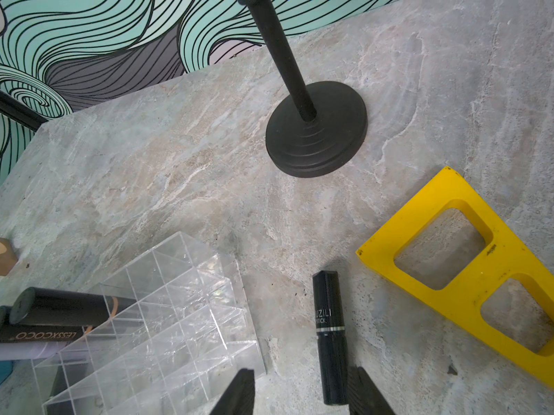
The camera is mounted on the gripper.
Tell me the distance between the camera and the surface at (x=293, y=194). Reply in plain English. Seen from the camera, the surface at (x=293, y=194) lies at a depth of 20.5 cm.
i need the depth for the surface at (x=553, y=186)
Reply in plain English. The surface at (x=553, y=186) sits 13.0 cm from the camera.
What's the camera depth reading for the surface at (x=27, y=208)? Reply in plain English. The camera sees the surface at (x=27, y=208) at a depth of 38.3 cm.
